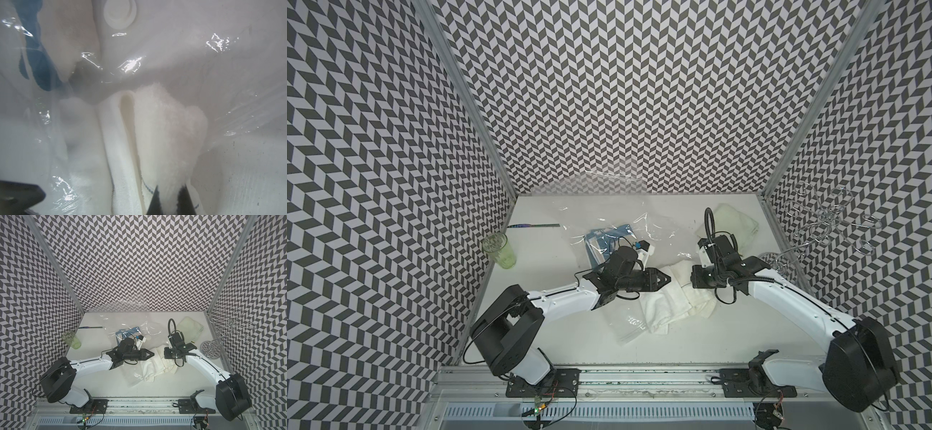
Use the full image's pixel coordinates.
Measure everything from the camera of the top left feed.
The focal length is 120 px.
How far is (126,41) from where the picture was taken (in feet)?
0.626

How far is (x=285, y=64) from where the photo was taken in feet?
0.392

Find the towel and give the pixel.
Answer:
(169, 121)

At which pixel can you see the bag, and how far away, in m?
(224, 74), 0.144 m

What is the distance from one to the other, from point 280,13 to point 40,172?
46.8 cm

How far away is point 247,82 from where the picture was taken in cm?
13.5

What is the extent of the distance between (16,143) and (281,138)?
0.495 m

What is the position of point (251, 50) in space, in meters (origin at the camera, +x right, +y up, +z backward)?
(0.129, 0.064, -0.132)

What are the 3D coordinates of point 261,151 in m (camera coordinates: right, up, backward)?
(0.144, -0.051, -0.133)

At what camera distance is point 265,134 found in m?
0.131

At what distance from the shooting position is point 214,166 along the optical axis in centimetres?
15.4

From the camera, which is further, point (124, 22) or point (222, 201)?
point (124, 22)

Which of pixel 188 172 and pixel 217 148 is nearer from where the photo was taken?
pixel 188 172

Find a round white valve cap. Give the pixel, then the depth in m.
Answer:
(120, 13), 0.193 m

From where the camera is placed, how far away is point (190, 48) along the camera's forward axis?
158mm

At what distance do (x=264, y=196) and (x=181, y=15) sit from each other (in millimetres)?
239

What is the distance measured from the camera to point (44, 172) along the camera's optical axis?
27.9 cm

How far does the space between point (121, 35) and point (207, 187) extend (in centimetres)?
24.4

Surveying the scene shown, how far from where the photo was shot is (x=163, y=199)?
0.214 feet

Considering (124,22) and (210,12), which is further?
(124,22)
